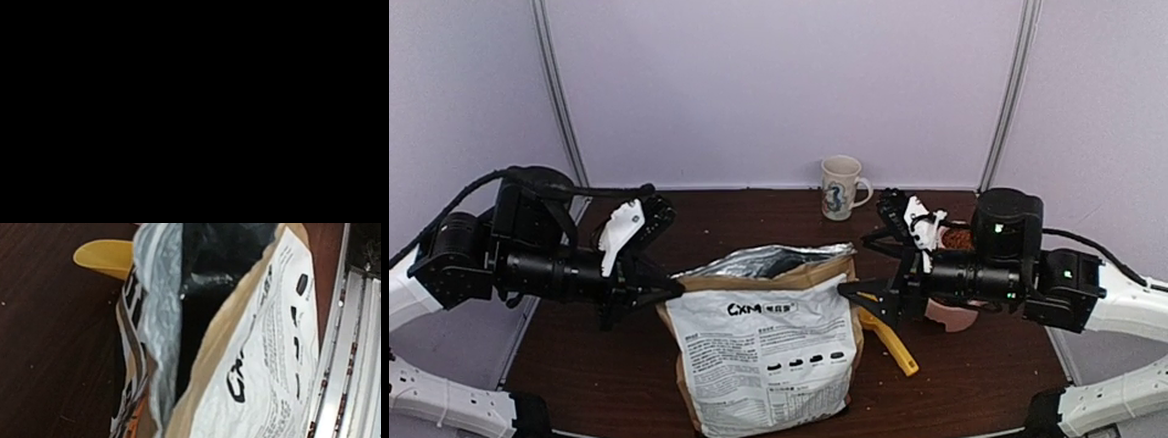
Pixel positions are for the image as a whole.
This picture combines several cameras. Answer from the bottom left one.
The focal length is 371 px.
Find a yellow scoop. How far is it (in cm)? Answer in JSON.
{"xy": [104, 254], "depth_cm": 45.6}
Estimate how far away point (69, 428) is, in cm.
39.2
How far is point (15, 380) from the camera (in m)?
0.423
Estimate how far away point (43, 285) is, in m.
0.500
